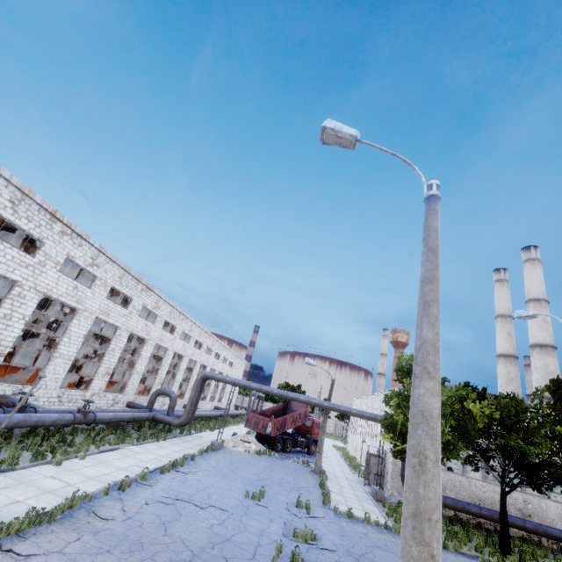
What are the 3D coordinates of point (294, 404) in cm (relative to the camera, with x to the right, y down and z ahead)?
(158, 1434, 3266)

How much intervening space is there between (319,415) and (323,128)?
1381 inches

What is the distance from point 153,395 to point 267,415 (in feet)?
40.5

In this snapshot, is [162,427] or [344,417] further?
[344,417]

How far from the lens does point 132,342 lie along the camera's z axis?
5341cm

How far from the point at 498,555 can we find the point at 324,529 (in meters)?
9.48

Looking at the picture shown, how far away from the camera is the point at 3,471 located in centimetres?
973

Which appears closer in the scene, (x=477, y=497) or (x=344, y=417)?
(x=477, y=497)

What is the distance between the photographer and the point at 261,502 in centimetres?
1329

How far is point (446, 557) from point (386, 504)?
18.4 ft

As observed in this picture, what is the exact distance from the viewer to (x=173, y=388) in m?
34.3

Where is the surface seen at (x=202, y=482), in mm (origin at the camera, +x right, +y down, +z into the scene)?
(-3894, 9985, 13922)

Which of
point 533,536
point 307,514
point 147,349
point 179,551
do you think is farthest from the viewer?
point 147,349

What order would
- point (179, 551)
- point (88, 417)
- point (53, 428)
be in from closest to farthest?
point (179, 551), point (53, 428), point (88, 417)

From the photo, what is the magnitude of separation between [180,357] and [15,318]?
2222cm

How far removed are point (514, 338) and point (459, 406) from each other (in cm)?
3428

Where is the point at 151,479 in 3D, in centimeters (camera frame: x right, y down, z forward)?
(-575, 880, 1248)

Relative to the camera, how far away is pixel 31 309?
1612 centimetres

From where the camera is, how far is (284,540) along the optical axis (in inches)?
401

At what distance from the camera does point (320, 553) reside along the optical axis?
9.93 meters

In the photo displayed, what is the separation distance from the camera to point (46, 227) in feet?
52.9

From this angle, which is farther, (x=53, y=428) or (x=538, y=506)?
(x=538, y=506)

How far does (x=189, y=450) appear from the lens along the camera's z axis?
763 inches
